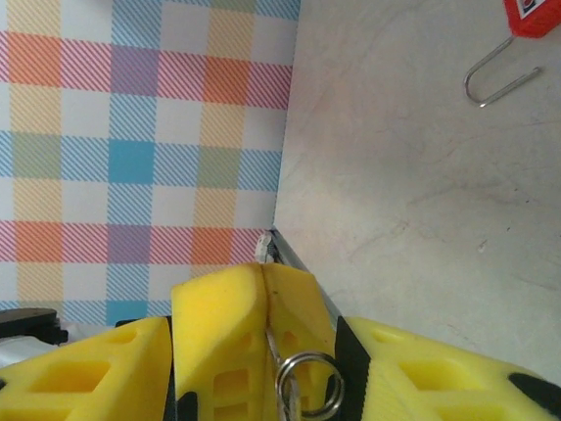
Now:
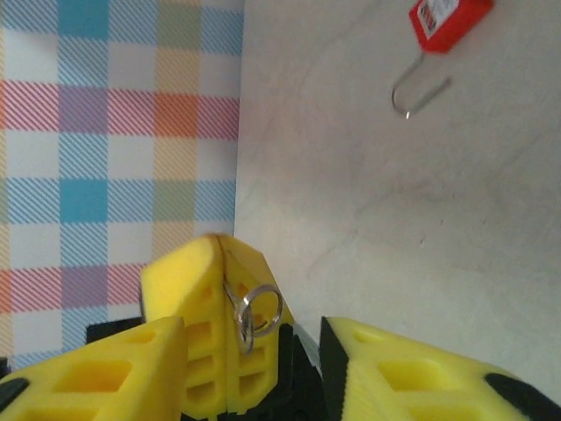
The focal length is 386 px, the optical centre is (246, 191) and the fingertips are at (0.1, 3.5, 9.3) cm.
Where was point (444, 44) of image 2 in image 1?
[540, 27]
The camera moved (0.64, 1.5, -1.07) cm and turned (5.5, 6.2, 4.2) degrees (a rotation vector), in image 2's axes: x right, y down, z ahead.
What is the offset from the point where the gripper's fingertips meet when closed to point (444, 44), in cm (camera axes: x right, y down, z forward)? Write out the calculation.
In image 1: (540, 27)
Lens distortion: small
Without the rotation = (540, 27) rotated by (-5.5, -6.2, -4.2) degrees = (460, 61)
Shift in y = 61 - 44 = 17 px
Pixels from centre = 61 - 191 = -130 px
Depth = (focal length * move down - pixels from centre * move ahead) / shift = (386 * 1.5 - (-130) * (-1.07)) / 17 = (579 - 139.1) / 17 = 439.9 / 17 = 25.9 cm
Right of the camera: about 13.4 cm
Down from the camera: about -10.0 cm
Offset = (right, down, depth) - fingertips = (13.4, -10.0, 25.9) - (0.1, 3.5, 9.3) = (13.3, -13.5, 16.6) cm
Between the fingers? no
